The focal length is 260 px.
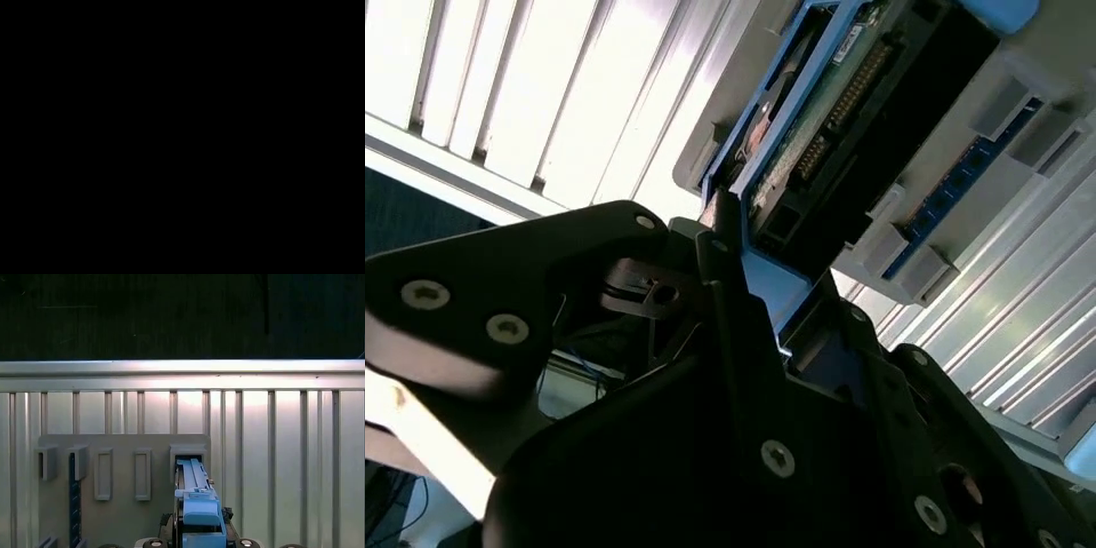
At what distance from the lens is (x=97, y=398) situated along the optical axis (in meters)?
0.309

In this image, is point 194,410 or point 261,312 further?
point 261,312

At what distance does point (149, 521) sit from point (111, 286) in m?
1.101

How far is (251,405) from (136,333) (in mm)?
916

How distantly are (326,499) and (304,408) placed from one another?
11.6cm

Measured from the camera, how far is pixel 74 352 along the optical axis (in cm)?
111.3

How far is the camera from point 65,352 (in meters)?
1.113

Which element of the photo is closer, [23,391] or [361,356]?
[23,391]

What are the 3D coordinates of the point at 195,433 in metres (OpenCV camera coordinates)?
(0.015, 0.028, 0.309)

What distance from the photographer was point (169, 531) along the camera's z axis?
124 mm

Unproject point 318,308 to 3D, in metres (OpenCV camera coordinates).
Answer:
(0.612, -0.459, 1.151)

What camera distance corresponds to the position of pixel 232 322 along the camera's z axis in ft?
3.704

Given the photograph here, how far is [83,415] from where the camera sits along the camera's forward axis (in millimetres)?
308

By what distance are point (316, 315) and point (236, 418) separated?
42.71 inches

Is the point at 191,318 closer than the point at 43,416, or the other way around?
the point at 43,416

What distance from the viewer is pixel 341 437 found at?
0.313 m

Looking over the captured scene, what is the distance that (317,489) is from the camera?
31.1 cm

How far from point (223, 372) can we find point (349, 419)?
0.167m

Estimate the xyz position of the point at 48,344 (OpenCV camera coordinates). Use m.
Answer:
(-0.590, -0.293, 1.114)

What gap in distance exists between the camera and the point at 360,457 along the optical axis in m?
0.312

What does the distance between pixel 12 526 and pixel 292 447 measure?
0.357 metres
